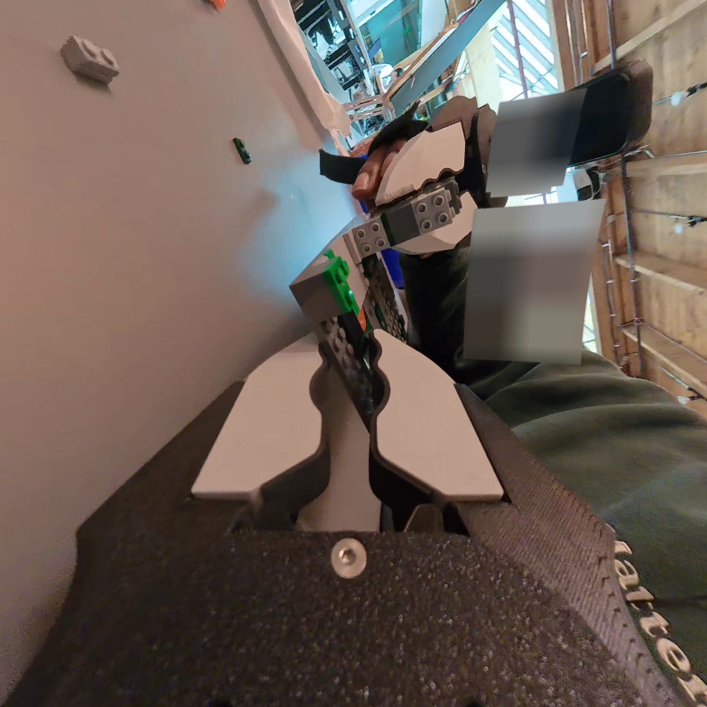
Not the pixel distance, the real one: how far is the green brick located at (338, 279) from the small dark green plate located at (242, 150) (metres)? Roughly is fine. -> ~0.19 m
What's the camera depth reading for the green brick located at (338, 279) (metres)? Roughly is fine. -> ~0.10 m
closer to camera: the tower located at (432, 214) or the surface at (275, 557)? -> The surface at (275, 557)
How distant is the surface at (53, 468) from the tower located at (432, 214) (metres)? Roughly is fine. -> ~0.17 m
